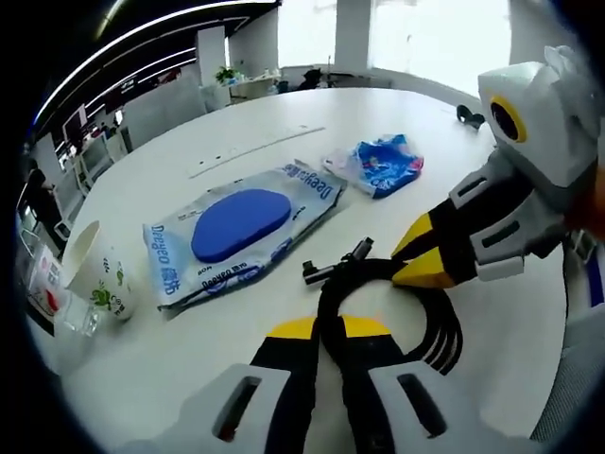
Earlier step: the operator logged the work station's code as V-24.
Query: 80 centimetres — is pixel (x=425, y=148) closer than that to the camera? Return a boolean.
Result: true
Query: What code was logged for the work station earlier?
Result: V-24
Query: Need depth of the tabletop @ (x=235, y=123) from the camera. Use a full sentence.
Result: Looking through the camera, the tabletop @ (x=235, y=123) is about 46.1 centimetres away.
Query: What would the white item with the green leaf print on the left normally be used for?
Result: Holding a drink
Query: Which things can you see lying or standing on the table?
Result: Paper cup, wipes packet, crumpled blue packaging, black cable coil
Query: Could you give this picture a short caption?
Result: Robot grippers handling a coiled black cable
